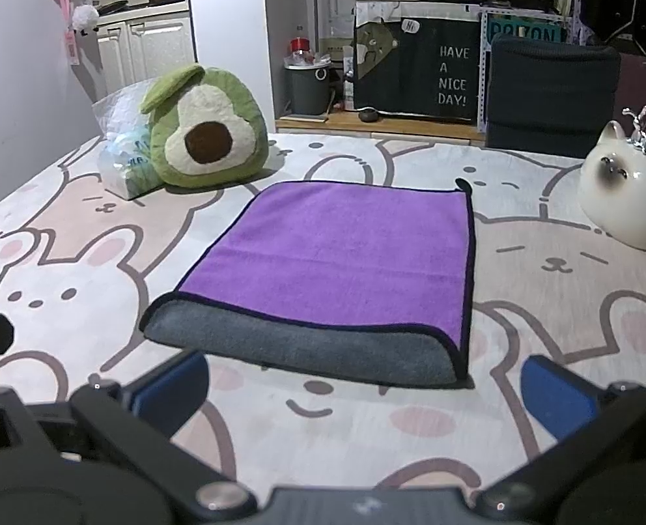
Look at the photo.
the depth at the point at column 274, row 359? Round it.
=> Approx. 41 centimetres.
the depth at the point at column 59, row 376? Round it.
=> Approx. 41 centimetres.
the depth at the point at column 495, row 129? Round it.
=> Approx. 131 centimetres.
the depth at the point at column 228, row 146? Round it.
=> Approx. 68 centimetres.
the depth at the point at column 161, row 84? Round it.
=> Approx. 67 centimetres.
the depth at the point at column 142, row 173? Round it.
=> Approx. 69 centimetres.
